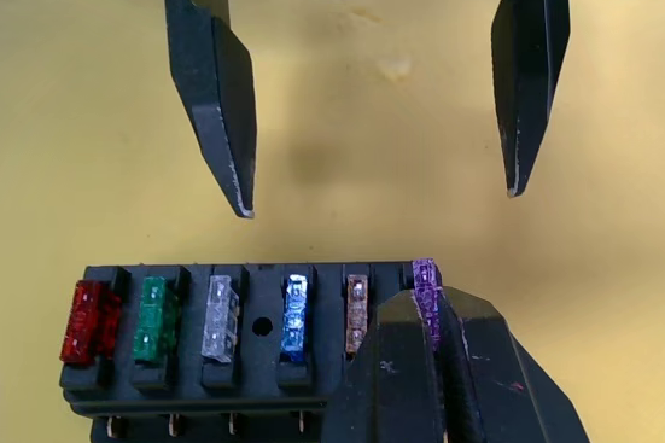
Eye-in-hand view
1. If this camera image were flipped horizontally twice, which side of the red fuse at (93, 318) would the blue fuse at (295, 313) be on: left or right?
Right.
2. After spinning the image half a turn, is the green fuse at (152, 342) on the left-hand side?
No.
3. Working right-to-left across the frame, which of the green fuse at (152, 342) and the purple fuse at (424, 267) gets handled last, the green fuse at (152, 342) or the purple fuse at (424, 267)?
The green fuse.
4. Which side should I shove the red fuse at (93, 318) from, right or left, so it slides out of the frame across the more distant side edge?
Left.
5. Of the purple fuse at (424, 267) or the blue fuse at (295, 313), which one would someone be wrong to call the one on the right in this photo?
The blue fuse.
